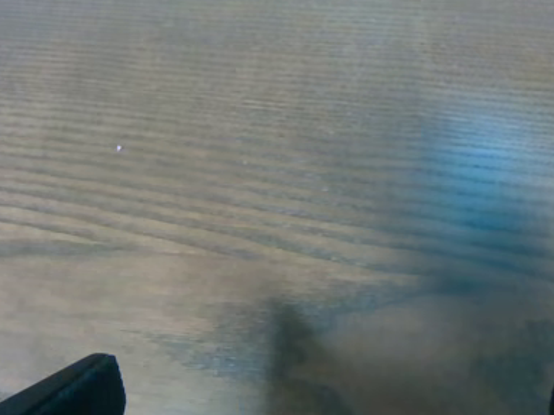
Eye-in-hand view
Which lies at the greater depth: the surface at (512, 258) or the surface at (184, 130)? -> the surface at (184, 130)
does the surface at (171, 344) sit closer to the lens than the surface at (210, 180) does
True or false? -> true
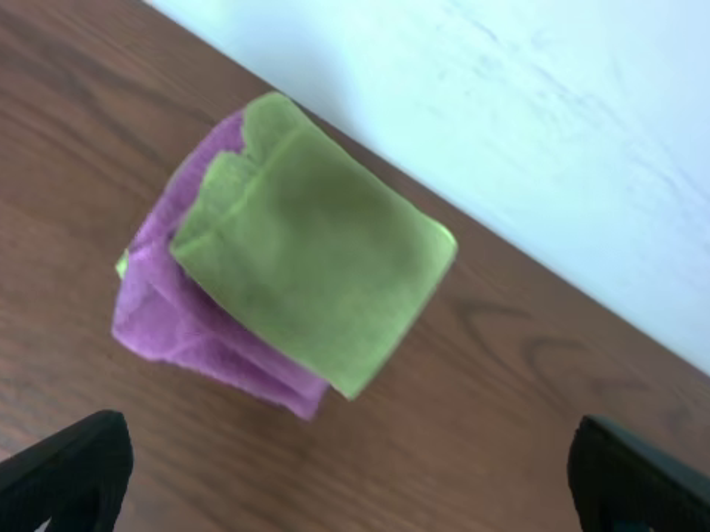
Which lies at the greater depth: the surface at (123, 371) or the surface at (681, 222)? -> the surface at (681, 222)
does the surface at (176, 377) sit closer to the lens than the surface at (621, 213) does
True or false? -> true
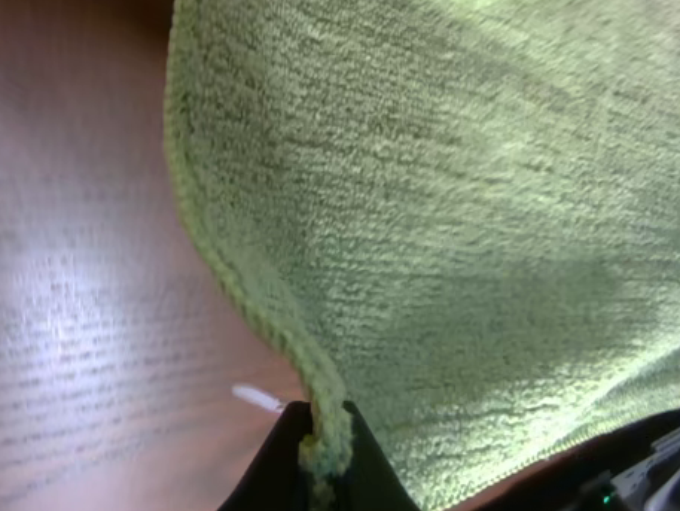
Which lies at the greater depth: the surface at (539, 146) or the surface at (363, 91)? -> the surface at (539, 146)
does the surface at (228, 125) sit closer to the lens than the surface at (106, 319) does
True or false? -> true
